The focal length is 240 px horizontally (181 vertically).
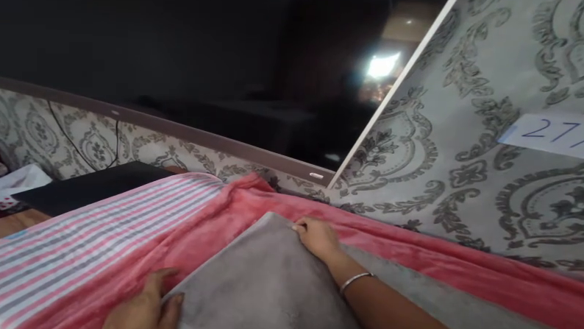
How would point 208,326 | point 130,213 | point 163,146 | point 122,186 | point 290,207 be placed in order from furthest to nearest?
point 163,146
point 122,186
point 290,207
point 130,213
point 208,326

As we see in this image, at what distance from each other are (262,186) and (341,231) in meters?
0.226

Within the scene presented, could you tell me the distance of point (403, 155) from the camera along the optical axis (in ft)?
1.829

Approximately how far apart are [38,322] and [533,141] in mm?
795

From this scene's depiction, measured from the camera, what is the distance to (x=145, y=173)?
2.102 ft

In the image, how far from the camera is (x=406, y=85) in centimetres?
51.3

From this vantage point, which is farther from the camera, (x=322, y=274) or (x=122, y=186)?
(x=122, y=186)

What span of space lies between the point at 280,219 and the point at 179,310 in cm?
29.0

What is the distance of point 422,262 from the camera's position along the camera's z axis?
50.8 cm

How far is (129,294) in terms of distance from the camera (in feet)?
0.788

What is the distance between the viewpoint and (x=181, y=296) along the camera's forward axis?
0.821ft

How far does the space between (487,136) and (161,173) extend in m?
0.752

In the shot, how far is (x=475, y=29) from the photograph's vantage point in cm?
46.2

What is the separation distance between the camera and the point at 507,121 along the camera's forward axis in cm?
50.4

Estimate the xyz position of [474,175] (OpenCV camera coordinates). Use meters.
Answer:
(0.340, 0.036, 0.549)

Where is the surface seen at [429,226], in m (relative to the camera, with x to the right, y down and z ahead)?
(0.309, 0.193, 0.605)

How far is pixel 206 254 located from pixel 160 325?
150 millimetres

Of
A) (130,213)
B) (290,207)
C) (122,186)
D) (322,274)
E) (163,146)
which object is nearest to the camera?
(322,274)

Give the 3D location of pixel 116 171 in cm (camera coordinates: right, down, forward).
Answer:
(-51.2, 2.2, 60.6)

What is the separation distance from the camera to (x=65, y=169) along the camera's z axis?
0.920 meters

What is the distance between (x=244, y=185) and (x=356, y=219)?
0.948ft

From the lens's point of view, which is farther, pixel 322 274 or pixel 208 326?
pixel 322 274

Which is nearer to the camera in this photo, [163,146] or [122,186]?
[122,186]
